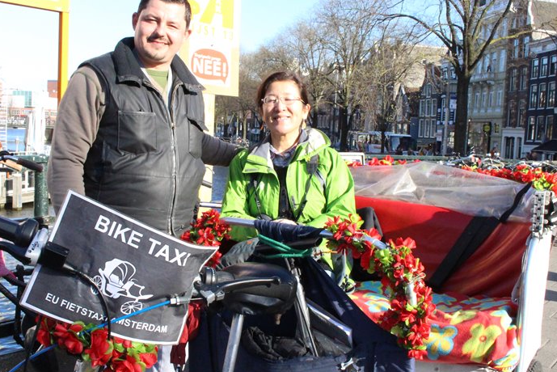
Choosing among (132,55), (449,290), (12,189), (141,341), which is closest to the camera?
(141,341)

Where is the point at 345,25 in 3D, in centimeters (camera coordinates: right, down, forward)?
(361, -864, 3472)

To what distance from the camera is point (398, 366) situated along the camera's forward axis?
2.26m

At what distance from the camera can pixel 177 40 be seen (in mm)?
2796

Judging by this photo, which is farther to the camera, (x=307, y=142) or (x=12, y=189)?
(x=12, y=189)

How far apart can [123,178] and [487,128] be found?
64485 mm

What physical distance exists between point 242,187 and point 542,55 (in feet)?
184

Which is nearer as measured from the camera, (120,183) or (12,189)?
(120,183)

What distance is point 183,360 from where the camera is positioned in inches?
99.4

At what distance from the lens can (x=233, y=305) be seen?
1843 millimetres

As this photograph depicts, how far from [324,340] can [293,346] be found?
0.13m

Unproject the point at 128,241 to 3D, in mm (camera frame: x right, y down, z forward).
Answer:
(-382, 141, 1624)

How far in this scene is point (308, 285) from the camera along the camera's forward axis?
7.80 ft

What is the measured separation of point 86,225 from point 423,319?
1181 millimetres

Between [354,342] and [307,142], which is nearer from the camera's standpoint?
[354,342]

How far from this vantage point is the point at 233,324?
1.90 meters

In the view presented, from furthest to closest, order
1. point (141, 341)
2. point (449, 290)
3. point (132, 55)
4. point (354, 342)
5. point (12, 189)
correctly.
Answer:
point (12, 189)
point (449, 290)
point (132, 55)
point (354, 342)
point (141, 341)

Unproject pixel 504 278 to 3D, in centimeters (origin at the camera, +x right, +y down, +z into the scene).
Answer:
(124, 51, 353)

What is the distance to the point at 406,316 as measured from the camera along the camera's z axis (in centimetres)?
217

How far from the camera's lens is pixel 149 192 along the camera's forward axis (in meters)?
2.69

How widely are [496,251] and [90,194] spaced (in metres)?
2.20

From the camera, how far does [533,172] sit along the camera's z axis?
14.9ft

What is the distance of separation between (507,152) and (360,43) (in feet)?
96.3
